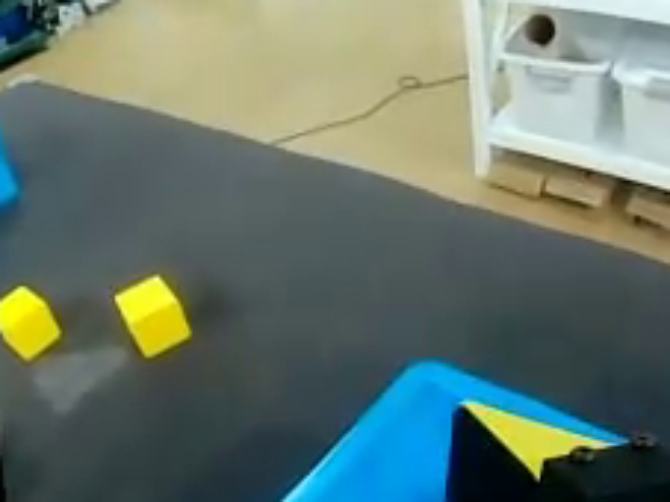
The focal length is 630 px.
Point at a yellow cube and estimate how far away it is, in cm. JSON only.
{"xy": [152, 311], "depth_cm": 34.6}
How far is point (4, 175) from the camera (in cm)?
54.8
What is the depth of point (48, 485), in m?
0.288
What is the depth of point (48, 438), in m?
0.317
